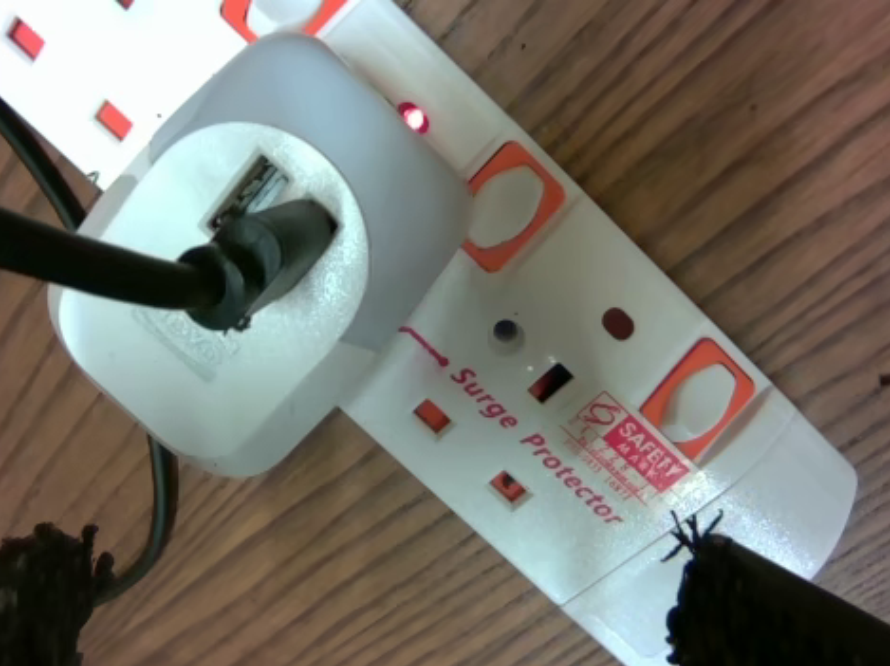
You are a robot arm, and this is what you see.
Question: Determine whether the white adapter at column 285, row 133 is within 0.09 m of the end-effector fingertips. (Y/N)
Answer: Y

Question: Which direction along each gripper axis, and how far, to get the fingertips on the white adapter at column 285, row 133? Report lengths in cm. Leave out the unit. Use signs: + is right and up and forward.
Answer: (-1.4, 6.2, 1.5)

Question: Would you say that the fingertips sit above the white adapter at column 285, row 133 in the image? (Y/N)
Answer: N

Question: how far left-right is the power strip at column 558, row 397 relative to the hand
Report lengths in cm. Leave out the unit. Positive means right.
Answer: 3.3

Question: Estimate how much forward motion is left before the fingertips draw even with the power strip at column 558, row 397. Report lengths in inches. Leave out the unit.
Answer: 1.4

